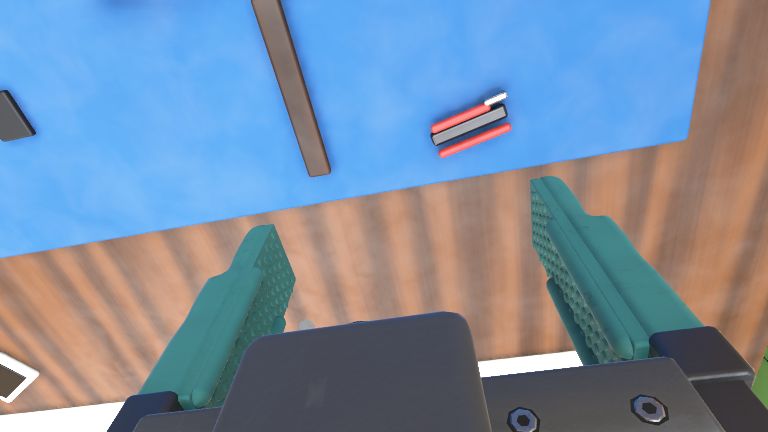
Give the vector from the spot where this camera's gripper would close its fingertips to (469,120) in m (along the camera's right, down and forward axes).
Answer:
(0.059, -0.081, 0.165)

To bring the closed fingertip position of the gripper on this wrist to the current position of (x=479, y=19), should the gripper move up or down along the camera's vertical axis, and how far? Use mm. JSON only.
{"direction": "up", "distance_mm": 145}

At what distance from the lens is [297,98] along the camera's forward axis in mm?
317

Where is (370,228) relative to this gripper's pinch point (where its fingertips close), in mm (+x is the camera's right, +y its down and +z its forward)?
(-20, 5, 237)

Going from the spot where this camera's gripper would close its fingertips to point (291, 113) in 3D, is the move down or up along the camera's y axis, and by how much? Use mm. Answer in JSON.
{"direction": "up", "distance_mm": 87}

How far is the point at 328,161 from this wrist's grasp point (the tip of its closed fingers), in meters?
0.204

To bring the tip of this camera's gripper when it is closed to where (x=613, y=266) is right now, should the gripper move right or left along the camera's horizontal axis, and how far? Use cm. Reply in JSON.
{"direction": "right", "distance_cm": 4.7}

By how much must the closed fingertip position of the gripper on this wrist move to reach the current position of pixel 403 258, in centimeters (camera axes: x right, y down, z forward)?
(1.2, 3.6, 25.4)

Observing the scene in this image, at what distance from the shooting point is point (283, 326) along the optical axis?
143 millimetres

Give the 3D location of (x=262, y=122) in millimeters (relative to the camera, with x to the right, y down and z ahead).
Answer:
(-99, -76, 336)

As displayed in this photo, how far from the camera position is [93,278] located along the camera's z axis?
17.30 inches

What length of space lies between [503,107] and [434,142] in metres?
0.059

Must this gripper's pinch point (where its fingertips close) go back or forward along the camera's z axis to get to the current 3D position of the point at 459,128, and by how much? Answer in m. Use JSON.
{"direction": "forward", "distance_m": 0.168}

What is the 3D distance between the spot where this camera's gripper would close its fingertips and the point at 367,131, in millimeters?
196

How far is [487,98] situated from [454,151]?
4.7 cm

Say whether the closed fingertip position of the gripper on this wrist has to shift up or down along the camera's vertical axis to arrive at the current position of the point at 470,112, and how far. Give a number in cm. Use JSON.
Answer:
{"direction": "up", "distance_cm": 8.5}

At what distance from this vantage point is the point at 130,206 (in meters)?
0.382

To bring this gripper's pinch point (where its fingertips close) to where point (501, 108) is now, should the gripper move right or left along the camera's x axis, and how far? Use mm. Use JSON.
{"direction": "right", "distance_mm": 83}

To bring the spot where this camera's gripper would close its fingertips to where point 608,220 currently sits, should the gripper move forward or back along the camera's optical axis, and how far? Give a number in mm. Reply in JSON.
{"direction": "back", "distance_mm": 43}

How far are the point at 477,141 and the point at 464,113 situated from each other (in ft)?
0.082
